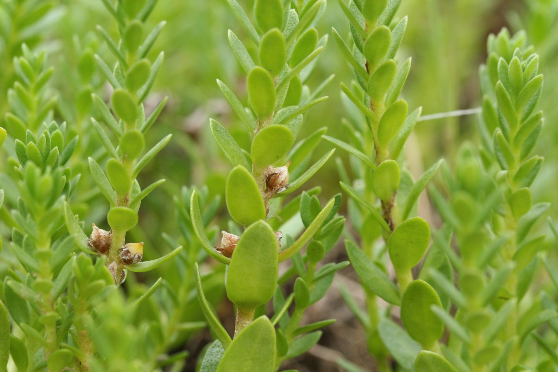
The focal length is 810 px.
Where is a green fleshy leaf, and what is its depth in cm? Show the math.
Pixel: (253, 268)
Opposite edges: (244, 310), (262, 221)
Apparent size = sqrt((262 - 244)^2 + (310 - 221)^2) = 91 px
Real size: about 1.0 cm
Distance = focal length * real size / apparent size = 810 * 1.0 / 91 = 8.9 cm
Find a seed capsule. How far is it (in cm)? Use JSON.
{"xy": [277, 178], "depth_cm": 9.6}
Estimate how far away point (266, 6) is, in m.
0.09
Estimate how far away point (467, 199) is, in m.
0.08
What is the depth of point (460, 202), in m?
0.08
